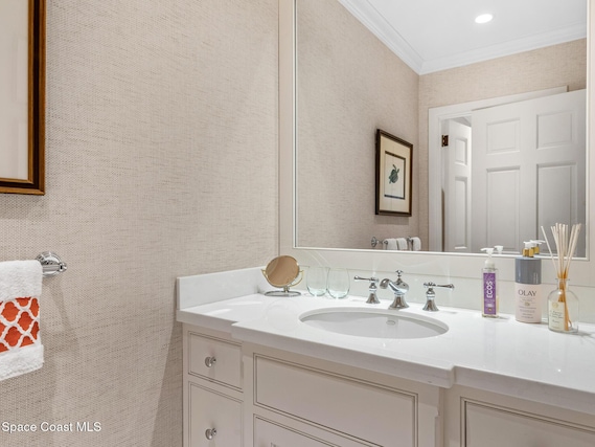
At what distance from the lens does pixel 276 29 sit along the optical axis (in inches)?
67.4

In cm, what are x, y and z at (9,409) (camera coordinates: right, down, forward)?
(-67, 44, 88)

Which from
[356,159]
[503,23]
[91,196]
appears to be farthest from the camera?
[356,159]

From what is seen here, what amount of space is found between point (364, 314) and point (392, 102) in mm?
797

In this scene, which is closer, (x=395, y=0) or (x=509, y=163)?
(x=509, y=163)

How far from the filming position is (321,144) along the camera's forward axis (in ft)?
5.39

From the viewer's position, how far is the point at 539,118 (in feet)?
3.83

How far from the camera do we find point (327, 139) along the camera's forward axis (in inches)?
64.3

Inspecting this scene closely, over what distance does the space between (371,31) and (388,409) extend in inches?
53.1

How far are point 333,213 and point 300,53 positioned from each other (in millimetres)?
724

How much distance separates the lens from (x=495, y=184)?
1224mm

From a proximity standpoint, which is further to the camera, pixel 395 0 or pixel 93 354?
pixel 395 0

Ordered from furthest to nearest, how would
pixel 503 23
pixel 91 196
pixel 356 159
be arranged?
pixel 356 159, pixel 503 23, pixel 91 196

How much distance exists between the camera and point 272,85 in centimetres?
168

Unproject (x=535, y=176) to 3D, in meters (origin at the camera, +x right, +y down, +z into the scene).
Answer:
(0.73, -0.14, 1.17)

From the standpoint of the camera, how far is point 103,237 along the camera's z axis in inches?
41.6

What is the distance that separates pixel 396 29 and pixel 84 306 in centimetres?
140

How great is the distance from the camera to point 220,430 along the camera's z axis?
45.1 inches

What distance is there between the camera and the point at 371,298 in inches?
52.8

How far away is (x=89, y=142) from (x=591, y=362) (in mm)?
1289

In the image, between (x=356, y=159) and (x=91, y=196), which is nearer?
(x=91, y=196)

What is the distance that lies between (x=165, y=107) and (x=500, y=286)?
1204mm

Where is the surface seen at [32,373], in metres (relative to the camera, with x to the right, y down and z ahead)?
(-0.64, 0.36, 0.92)
